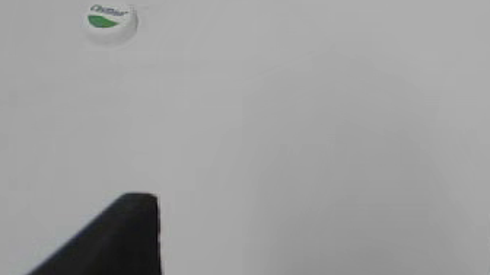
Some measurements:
Robot, is the white cap under 800 mm from your finger tips?
Answer:
yes
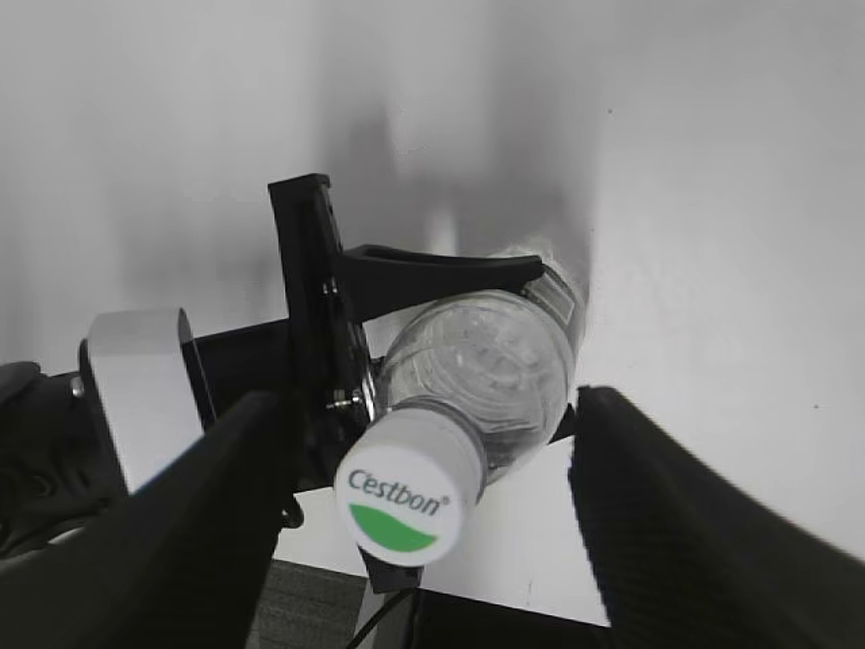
Robot, is the white cap under 10 mm from your finger tips?
Answer:
no
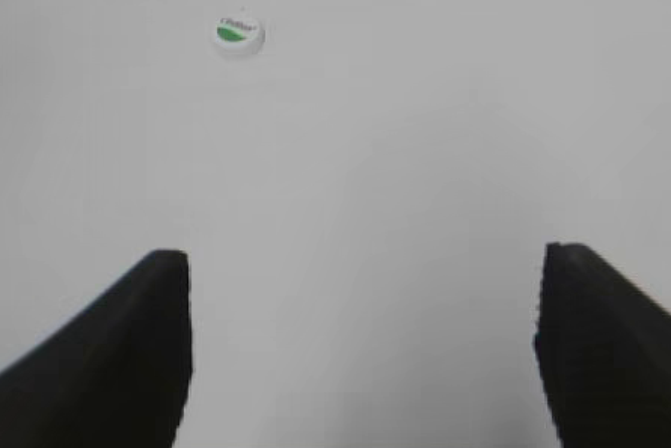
Robot, is the white cap under 200 mm from your finger tips?
Answer:
no
